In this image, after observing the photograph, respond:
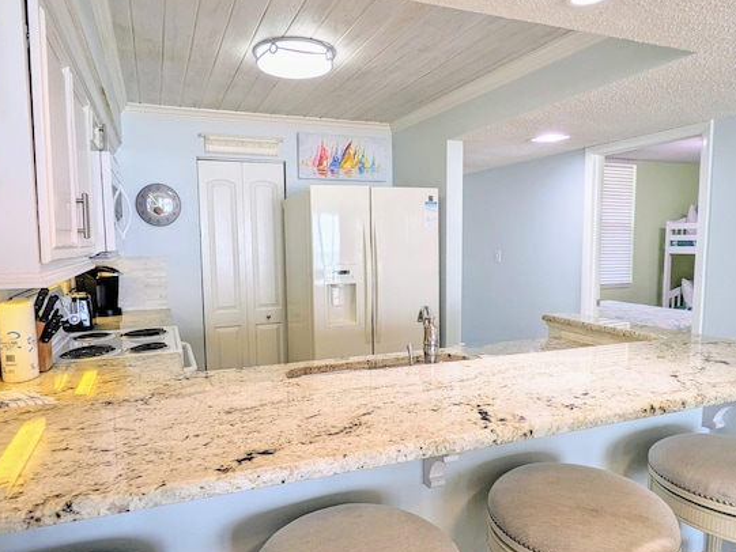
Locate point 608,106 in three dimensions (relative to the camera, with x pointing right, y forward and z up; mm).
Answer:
(1159, 2426, 815)

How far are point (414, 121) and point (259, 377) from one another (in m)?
2.75

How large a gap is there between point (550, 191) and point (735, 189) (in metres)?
1.52

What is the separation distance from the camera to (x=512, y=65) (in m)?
2.59

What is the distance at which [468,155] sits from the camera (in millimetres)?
3859

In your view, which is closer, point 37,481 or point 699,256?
point 37,481

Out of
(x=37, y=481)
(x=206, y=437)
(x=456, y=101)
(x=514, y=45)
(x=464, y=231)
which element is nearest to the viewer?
(x=37, y=481)

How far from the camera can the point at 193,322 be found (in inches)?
142

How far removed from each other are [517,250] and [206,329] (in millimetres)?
2699

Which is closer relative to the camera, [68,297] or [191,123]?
[68,297]

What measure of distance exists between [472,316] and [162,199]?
309 cm

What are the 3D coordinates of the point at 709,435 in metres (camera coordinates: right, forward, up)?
(1.03, 1.51, -0.48)

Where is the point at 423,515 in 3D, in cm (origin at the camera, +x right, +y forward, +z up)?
(15, 132, -65)

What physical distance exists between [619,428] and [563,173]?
104 inches

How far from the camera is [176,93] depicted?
3.11 metres

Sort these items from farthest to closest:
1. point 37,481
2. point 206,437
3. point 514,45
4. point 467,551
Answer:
1. point 514,45
2. point 467,551
3. point 206,437
4. point 37,481

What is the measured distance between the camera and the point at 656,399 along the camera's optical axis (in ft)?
3.69

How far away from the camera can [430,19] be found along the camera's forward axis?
2100 millimetres

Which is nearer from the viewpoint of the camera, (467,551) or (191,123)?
(467,551)

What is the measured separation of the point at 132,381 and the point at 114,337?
102 cm

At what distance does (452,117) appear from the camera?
322 centimetres

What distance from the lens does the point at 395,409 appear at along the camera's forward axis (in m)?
1.06

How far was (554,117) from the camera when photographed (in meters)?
2.65
